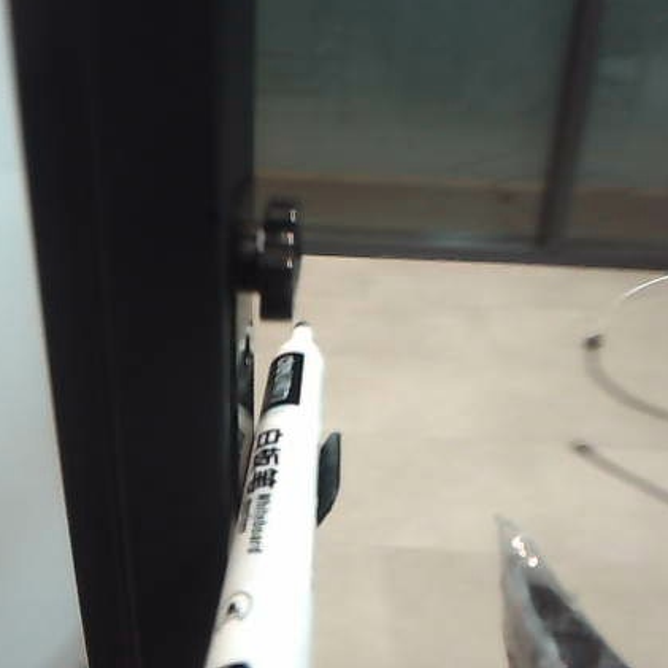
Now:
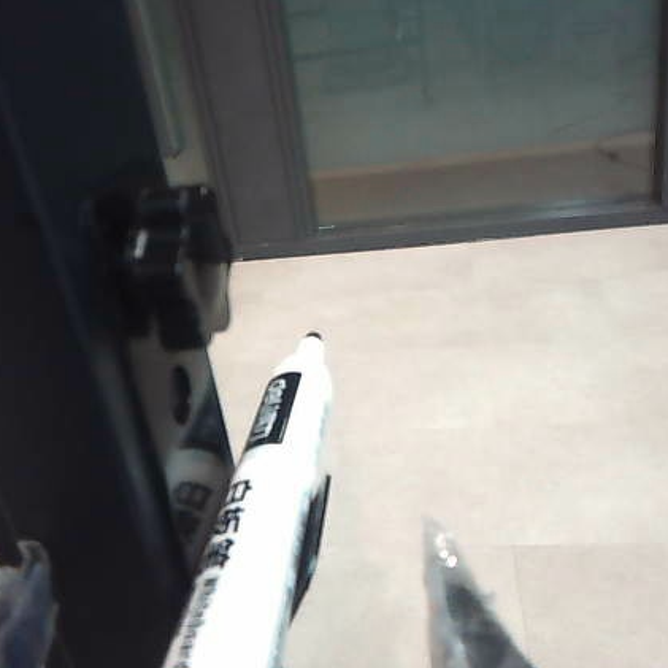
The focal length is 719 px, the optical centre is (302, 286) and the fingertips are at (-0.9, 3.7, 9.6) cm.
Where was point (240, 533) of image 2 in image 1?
[279, 466]
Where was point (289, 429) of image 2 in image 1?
[302, 395]
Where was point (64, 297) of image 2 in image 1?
[218, 270]
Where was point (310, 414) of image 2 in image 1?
[314, 387]
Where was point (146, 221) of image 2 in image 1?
[263, 224]
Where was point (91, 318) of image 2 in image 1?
[227, 287]
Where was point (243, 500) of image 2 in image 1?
[277, 443]
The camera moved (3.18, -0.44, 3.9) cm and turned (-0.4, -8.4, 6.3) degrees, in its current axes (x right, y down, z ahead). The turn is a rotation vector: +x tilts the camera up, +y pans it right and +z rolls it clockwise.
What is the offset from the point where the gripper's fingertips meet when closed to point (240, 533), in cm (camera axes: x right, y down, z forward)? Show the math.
Same point in image 1: (279, 466)
Lens distortion: small
Without the rotation = (279, 466) rotated by (0.4, 8.4, -6.3) degrees = (404, 458)
Shift in x = 404 - 240 = 164 px
Pixels from centre = 404 - 302 = 102 px
Depth = (focal length * move right - pixels from centre * move ahead) / shift = (719 * 3.18 - 102 * 3.9) / 164 = (2286.42 - 397.8) / 164 = 1888.62 / 164 = 11.5 cm
Right of the camera = (x - centre x) * depth / focal length = (240 - 302) * 11.5 / 719 = -1.0 cm
Down from the camera = (y - centre y) * depth / focal length = (533 - 286) * 11.5 / 719 = 4.0 cm
Offset = (right, down, depth) - fingertips = (-1.0, 4.0, 11.5) - (-0.9, 3.7, 9.6) = (-0.1, 0.3, 1.9) cm
Is that point where the fingertips would close? no
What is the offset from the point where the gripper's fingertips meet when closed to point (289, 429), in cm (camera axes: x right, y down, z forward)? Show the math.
Same point in image 1: (302, 395)
Lens distortion: small
Without the rotation = (302, 395) rotated by (0.4, 8.4, -6.3) degrees = (420, 385)
Shift in x = 420 - 289 = 131 px
Pixels from centre = 420 - 302 = 118 px
Depth = (focal length * move right - pixels from centre * move ahead) / shift = (719 * 3.18 - 118 * 3.9) / 131 = (2286.42 - 460.2) / 131 = 1826.22 / 131 = 13.9 cm
Right of the camera = (x - centre x) * depth / focal length = (289 - 302) * 13.9 / 719 = -0.3 cm
Down from the camera = (y - centre y) * depth / focal length = (429 - 286) * 13.9 / 719 = 2.8 cm
Offset = (right, down, depth) - fingertips = (-0.3, 2.8, 13.9) - (-0.9, 3.7, 9.6) = (0.6, -0.9, 4.3) cm
Is that point where the fingertips would close? no
